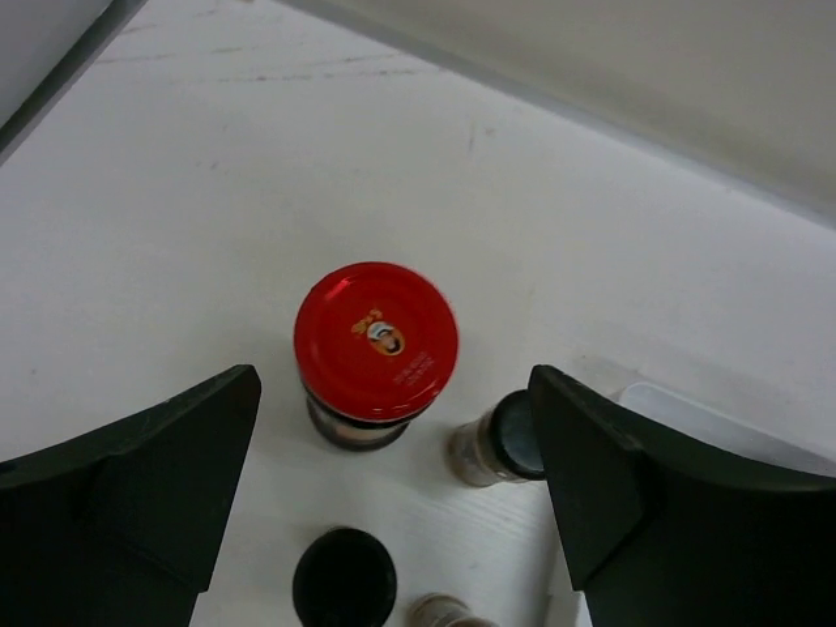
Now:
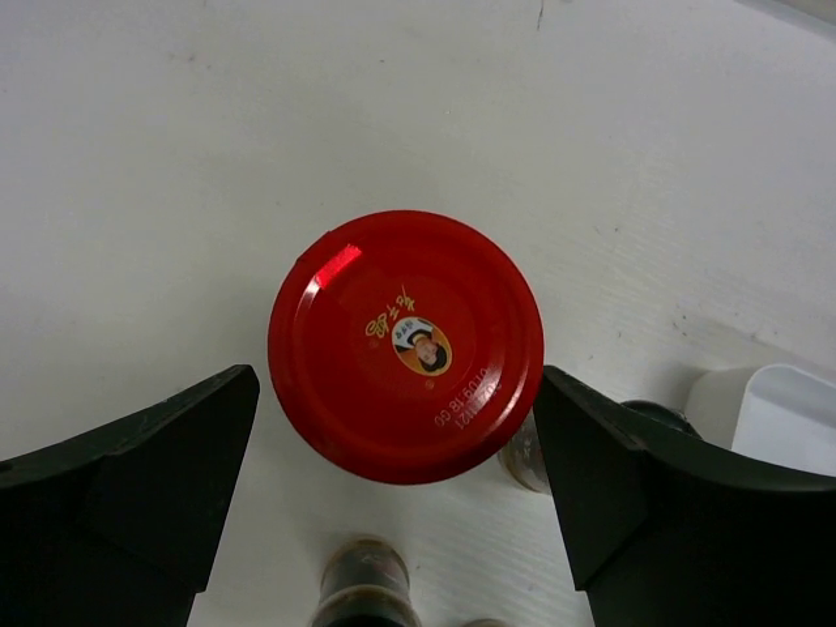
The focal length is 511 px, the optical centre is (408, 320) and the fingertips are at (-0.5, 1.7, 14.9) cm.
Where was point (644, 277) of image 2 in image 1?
[553, 327]
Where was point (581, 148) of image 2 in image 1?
[504, 235]
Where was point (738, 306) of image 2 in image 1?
[623, 348]
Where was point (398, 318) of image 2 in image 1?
[371, 322]
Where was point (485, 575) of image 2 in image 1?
[436, 556]
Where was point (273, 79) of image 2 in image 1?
[276, 182]
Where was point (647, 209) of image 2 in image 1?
[553, 279]
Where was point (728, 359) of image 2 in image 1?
[615, 386]
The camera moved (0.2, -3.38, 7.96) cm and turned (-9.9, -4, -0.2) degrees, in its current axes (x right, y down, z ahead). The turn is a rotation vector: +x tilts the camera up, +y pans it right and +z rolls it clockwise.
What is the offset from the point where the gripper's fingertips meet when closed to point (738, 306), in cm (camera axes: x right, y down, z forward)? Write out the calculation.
Match in image 1: (623, 348)
Lens distortion: small
Without the rotation = (623, 348) rotated by (9.9, 4, 0.2) degrees = (668, 260)
Shift in x = 668 − 738 = -70 px
Pixels from centre = 668 − 408 = 260 px
Depth = (focal length × move right − pixels from centre × move ahead) / shift = (511 × 0.2 − 260 × 7.96) / (-70) = (102.2 − 2069.6) / (-70) = -1967.4 / (-70) = 28.1 cm
Right of the camera ≈ 18.4 cm
Down from the camera ≈ -0.8 cm
Offset = (right, down, depth) − fingertips = (18.4, -0.8, 28.1) − (-0.5, 1.7, 14.9) = (18.9, -2.5, 13.2) cm
If I closed now, would that point be between the fingertips? no
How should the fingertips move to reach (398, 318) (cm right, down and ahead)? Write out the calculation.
Match in image 1: (371, 322)
Lens distortion: small
Without the rotation = (371, 322) rotated by (9.9, 4, 0.2) degrees = (407, 233)
Shift in y = 233 − 318 = -85 px
Pixels from centre = 233 − 320 = -87 px
Depth = (focal length × move down − pixels from centre × move ahead) / shift = (511 × (-3.38) − (-87) × 7.96) / (-85) = (-1727.18 − (-692.52)) / (-85) = -1034.66 / (-85) = 12.2 cm
Right of the camera = (x − centre x) × depth / focal length = (398 − 408) × 12.2 / 511 = -0.2 cm
Down from the camera = (y − centre y) × depth / focal length = (318 − 320) × 12.2 / 511 = 0.0 cm
Offset = (right, down, depth) − fingertips = (-0.2, 0.0, 12.2) − (-0.5, 1.7, 14.9) = (0.3, -1.7, -2.7) cm
If I closed now, would that point be between the fingertips? no
